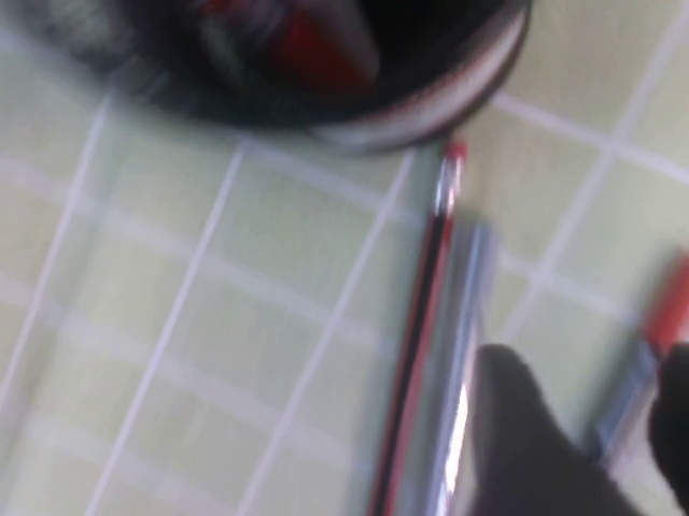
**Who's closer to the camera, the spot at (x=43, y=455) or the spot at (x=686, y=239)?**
The spot at (x=686, y=239)

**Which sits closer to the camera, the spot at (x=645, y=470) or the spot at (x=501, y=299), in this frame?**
The spot at (x=645, y=470)

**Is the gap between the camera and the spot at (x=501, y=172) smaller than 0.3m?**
Yes

